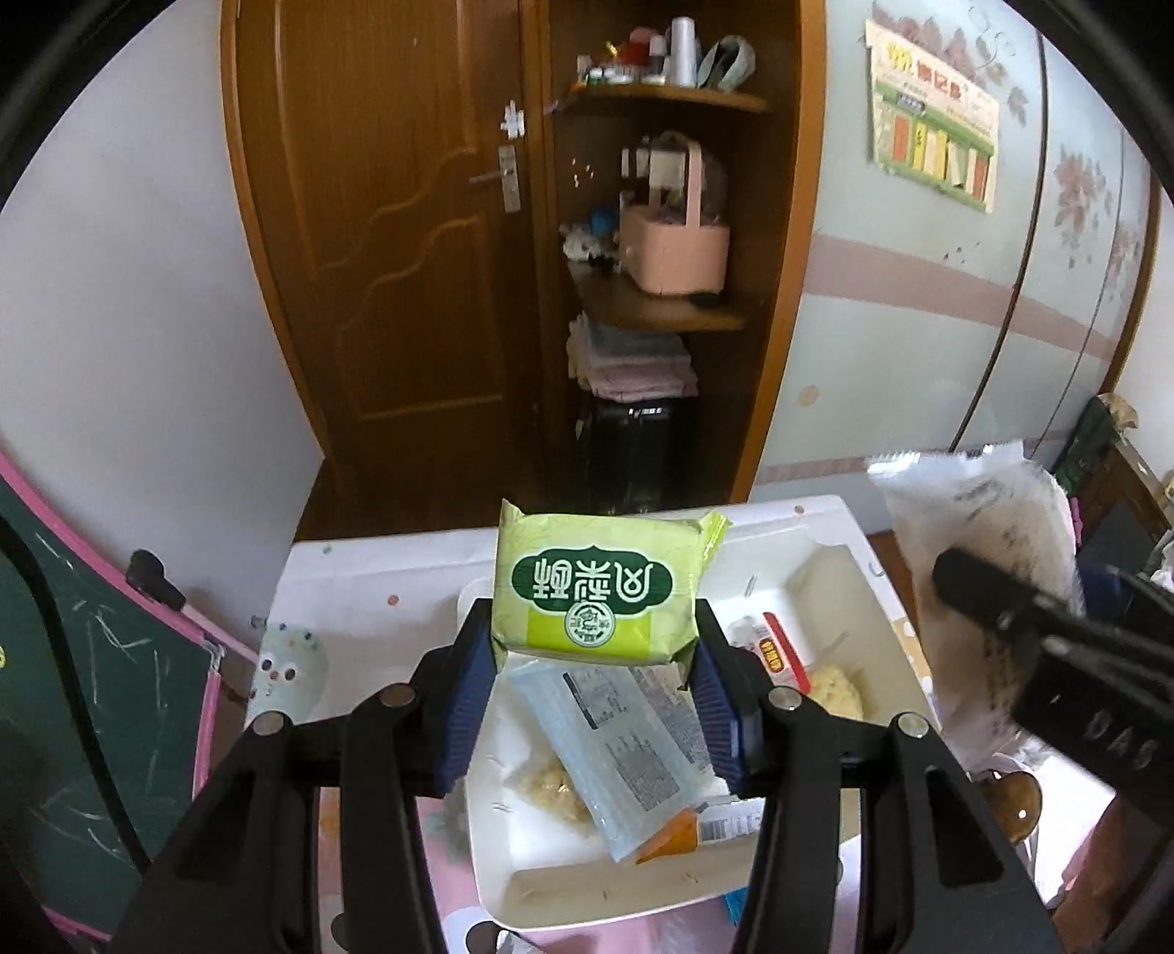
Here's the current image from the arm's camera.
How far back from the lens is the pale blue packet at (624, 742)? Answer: 26.1 cm.
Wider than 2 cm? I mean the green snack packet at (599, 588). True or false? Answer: True.
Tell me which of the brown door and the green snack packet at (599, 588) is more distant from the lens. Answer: The brown door.
